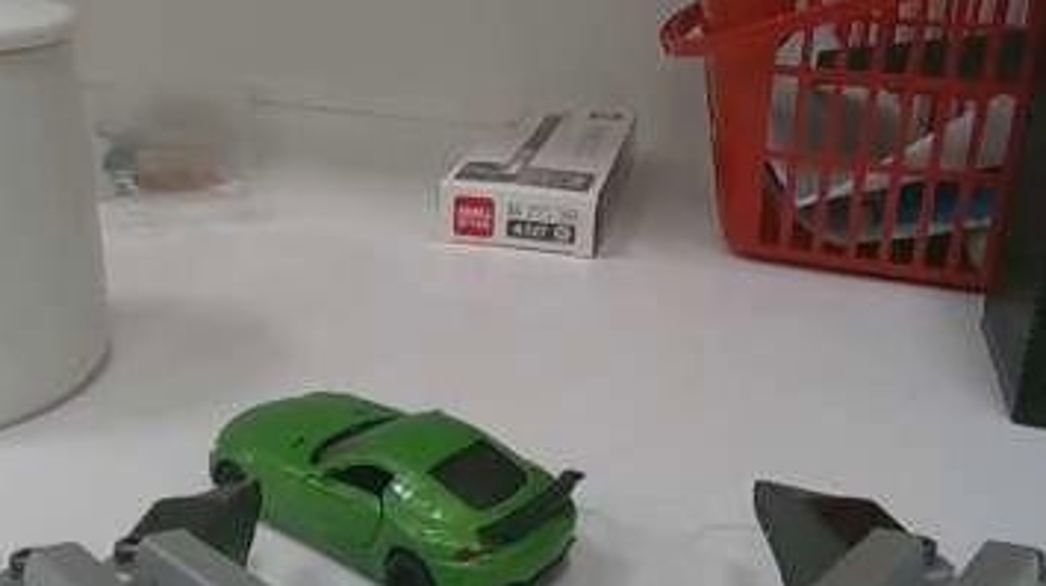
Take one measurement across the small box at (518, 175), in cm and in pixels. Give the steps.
Actual span ≈ 6.1 cm
Opposite edges: (450, 169), (612, 185)
Span in pixels = sqrt((612 - 450)^2 + (185 - 169)^2) = 163 px
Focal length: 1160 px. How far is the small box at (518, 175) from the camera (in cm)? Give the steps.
Depth = focal length * actual span / span in pixels = 1160 * 6.1 / 163 = 43.4 cm
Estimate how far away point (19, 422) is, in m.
0.281
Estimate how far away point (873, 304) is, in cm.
37.5
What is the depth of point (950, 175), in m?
0.371
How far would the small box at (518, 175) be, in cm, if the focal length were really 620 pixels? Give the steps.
Depth = focal length * actual span / span in pixels = 620 * 6.1 / 163 = 23.2 cm
